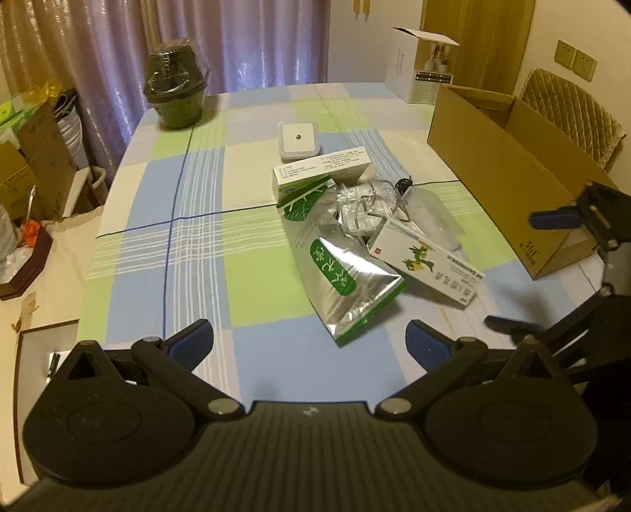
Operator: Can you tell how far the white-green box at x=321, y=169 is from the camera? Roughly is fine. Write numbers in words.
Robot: thirteen inches
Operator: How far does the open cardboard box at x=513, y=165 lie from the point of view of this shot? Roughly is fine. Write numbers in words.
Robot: twelve inches
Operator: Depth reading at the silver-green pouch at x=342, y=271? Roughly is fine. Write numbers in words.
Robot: eleven inches
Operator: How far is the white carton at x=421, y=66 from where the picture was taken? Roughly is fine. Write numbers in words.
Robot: twenty-two inches
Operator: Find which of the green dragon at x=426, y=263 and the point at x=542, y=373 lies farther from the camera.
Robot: the green dragon at x=426, y=263
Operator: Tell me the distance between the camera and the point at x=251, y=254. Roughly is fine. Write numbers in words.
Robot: thirteen inches
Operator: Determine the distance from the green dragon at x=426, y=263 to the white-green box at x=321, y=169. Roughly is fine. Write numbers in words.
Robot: six inches
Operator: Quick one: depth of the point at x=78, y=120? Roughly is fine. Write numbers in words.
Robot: thirty-nine inches
